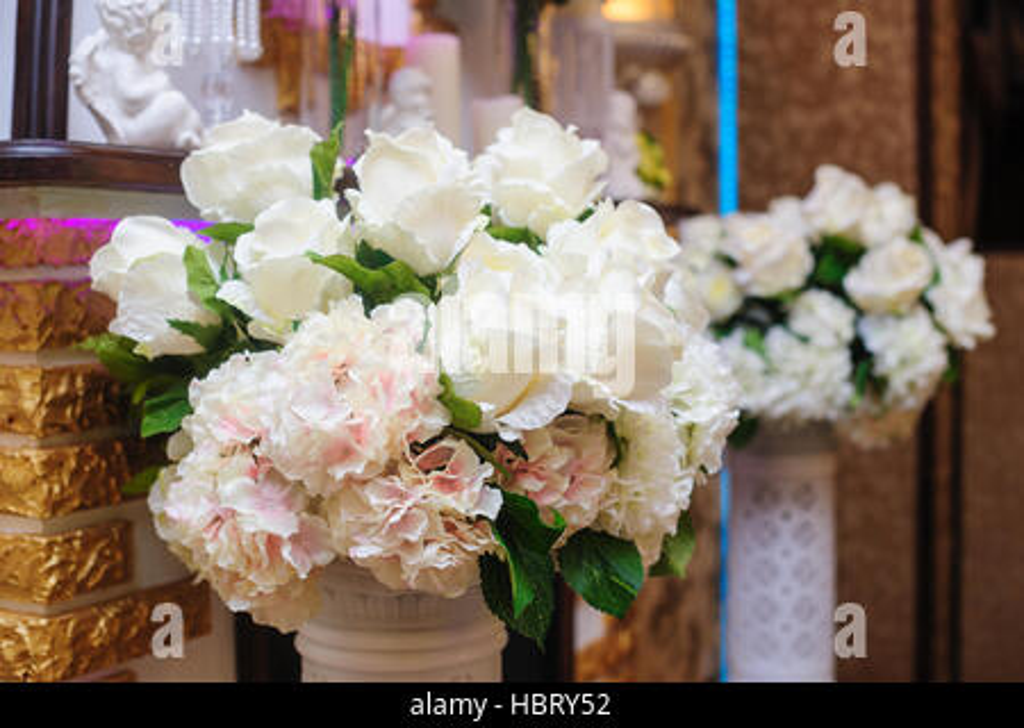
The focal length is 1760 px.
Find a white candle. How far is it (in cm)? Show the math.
Location: (442, 78)
Edges: (431, 32), (458, 144)
Size in pixels = √((458 − 431)² + (144 − 32)²) = 115 px
True size ≈ 12.9 cm
Distance from the camera = focal length × true size / size in pixels = 1760 × 12.9 / 115 = 197.4 cm
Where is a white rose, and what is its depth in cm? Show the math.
Location: (504, 335)
Edges: (488, 235), (517, 431)
Size in pixels = √((517 − 488)² + (431 − 235)²) = 198 px
True size ≈ 14.8 cm
Distance from the camera = focal length × true size / size in pixels = 1760 × 14.8 / 198 = 131.6 cm
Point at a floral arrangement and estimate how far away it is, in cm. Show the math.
Location: (415, 369)
Edges: (96, 287), (729, 428)
Size in pixels = √((729 − 96)² + (428 − 287)²) = 649 px
True size ≈ 50.3 cm
Distance from the camera = focal length × true size / size in pixels = 1760 × 50.3 / 649 = 136.4 cm
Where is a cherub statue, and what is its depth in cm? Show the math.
Location: (408, 101)
Edges: (397, 133), (417, 69)
Size in pixels = √((417 − 397)² + (133 − 69)²) = 67 px
True size ≈ 7.3 cm
Distance from the camera = focal length × true size / size in pixels = 1760 × 7.3 / 67 = 191.8 cm
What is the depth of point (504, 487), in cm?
134.9
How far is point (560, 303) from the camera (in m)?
1.325
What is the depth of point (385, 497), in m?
1.313
